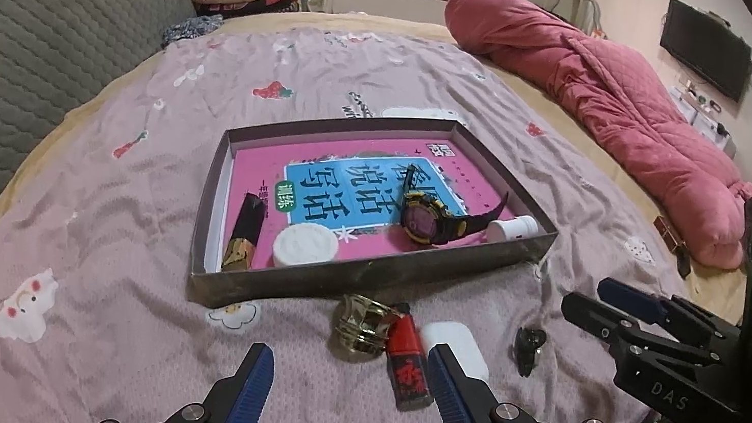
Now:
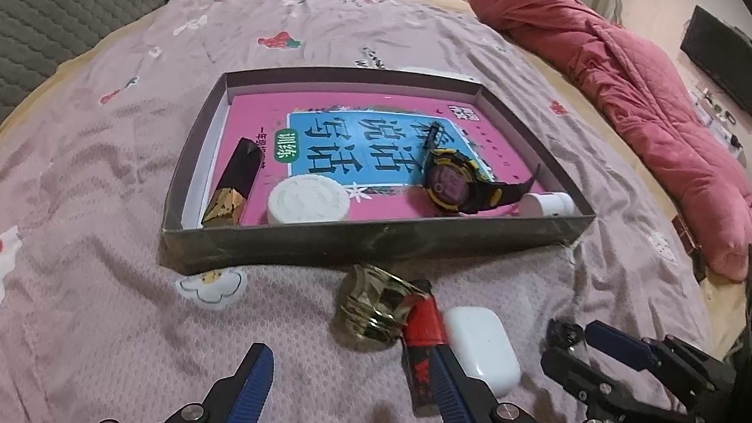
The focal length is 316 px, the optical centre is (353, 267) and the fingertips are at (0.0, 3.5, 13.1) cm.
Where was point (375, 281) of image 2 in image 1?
[359, 306]
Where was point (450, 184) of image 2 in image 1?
[422, 221]
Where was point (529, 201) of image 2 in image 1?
[493, 227]
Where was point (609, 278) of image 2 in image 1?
[576, 287]
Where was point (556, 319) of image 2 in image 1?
[525, 327]
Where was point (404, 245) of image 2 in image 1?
[386, 275]
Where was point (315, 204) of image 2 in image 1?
[311, 247]
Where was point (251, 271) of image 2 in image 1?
[263, 303]
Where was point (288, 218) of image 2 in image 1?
[289, 260]
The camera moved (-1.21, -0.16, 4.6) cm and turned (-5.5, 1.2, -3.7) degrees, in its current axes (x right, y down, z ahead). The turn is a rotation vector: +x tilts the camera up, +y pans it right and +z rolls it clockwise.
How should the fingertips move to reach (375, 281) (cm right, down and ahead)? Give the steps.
Match in image 1: (359, 306)
Lens distortion: small
Corrected for the turn = (359, 306) rotated by (5.5, -1.2, 3.7) degrees = (351, 276)
Shift in x = 351 - 375 = -24 px
Pixels from centre = 351 - 353 = -2 px
Depth = (focal length · move right - pixels from centre · move ahead) / shift = (316 · (-1.21) - (-2) · 4.6) / (-24) = (-382.36 - (-9.2)) / (-24) = -373.16 / (-24) = 15.5 cm
Right of the camera = (x - centre x) · depth / focal length = (375 - 353) · 15.5 / 316 = 1.1 cm
Down from the camera = (y - centre y) · depth / focal length = (281 - 267) · 15.5 / 316 = 0.7 cm
Offset = (right, down, depth) - fingertips = (1.1, 0.7, 15.5) - (0.0, 3.5, 13.1) = (1.1, -2.8, 2.4) cm
Between the fingers? no
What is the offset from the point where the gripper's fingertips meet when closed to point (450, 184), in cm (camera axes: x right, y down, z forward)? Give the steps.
Match in image 1: (422, 221)
Lens distortion: too large to triangulate
Depth by eye ≈ 19.7 cm
Right of the camera ≈ 6.4 cm
Down from the camera ≈ -5.5 cm
Offset = (right, down, depth) - fingertips = (6.4, -5.5, 19.7) - (0.0, 3.5, 13.1) = (6.4, -9.0, 6.6) cm
Between the fingers? no
